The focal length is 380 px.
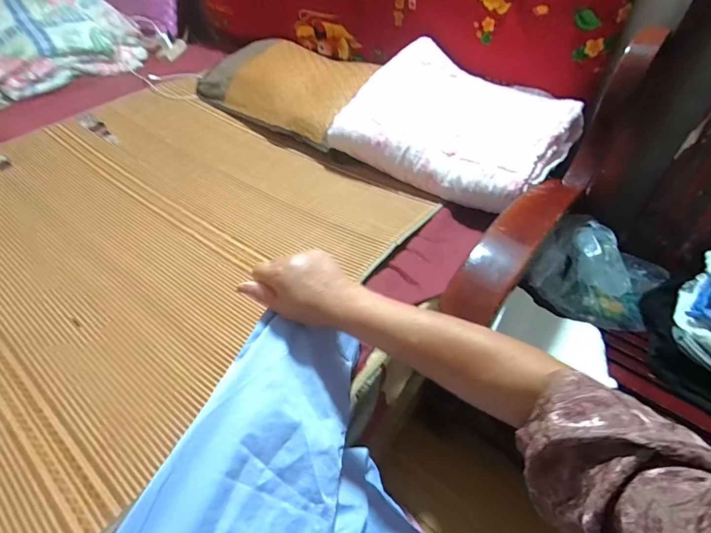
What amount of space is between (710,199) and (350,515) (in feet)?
2.752

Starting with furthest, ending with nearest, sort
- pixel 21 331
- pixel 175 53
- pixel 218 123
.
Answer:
pixel 175 53 > pixel 218 123 > pixel 21 331

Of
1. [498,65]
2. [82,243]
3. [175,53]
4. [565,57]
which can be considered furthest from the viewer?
[175,53]

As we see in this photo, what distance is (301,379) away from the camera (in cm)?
41.4

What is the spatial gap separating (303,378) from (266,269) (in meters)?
0.128

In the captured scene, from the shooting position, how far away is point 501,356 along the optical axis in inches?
13.60

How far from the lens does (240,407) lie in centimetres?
36.2

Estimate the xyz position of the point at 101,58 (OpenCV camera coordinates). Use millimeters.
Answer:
(-850, -695, 1261)

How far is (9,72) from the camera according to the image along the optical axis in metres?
1.122

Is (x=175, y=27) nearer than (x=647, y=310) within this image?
No

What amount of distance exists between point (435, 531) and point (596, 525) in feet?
2.035

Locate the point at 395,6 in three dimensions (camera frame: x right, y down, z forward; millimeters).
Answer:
(100, -647, 938)

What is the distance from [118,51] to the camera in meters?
1.288

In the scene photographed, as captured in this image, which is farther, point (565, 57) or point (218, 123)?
point (218, 123)

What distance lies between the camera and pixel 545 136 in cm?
71.3

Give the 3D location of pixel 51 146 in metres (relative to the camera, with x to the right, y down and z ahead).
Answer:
(-0.766, -0.302, 0.948)

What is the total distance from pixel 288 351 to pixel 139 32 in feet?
5.252

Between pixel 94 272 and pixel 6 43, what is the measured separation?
103.5cm

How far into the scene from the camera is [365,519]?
40.4cm

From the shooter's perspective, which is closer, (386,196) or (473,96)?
(386,196)

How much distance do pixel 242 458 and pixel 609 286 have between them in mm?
684

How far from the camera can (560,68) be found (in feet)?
2.626

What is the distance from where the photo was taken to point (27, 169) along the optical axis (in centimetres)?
88.6
